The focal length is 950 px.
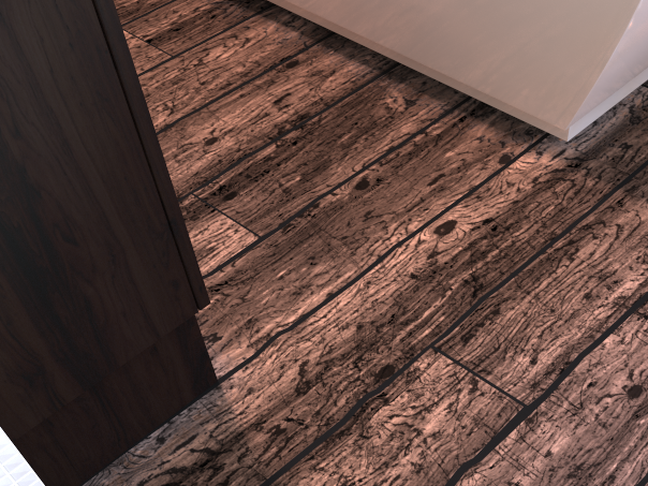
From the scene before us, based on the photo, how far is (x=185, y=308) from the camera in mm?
1400

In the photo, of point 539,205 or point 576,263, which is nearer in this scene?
point 576,263

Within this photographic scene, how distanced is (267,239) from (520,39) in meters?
0.61

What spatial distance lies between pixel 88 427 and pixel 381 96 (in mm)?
1050

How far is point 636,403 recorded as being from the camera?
1495 mm

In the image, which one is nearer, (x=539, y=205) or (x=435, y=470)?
(x=435, y=470)

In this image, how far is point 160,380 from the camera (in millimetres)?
1482

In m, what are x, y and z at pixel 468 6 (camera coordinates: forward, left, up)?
(1.81, -0.27, 0.45)

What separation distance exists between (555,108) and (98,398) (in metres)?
1.01

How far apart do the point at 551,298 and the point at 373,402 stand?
0.38 meters

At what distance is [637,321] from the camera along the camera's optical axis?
1612 millimetres

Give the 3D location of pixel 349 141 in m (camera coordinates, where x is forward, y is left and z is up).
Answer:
(2.03, -0.05, 0.22)

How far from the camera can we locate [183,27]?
2.40m

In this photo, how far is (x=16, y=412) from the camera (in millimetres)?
1267

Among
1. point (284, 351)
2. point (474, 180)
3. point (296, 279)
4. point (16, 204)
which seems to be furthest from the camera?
point (474, 180)

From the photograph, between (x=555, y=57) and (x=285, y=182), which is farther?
(x=285, y=182)

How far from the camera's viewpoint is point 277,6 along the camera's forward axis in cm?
245

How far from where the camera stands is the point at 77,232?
1.17m

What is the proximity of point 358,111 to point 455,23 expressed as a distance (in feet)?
1.07

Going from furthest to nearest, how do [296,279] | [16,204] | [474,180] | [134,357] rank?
1. [474,180]
2. [296,279]
3. [134,357]
4. [16,204]

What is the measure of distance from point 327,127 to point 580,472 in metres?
0.97

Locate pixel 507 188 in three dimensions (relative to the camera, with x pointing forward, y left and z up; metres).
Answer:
(1.88, -0.37, 0.11)

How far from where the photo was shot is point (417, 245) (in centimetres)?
179
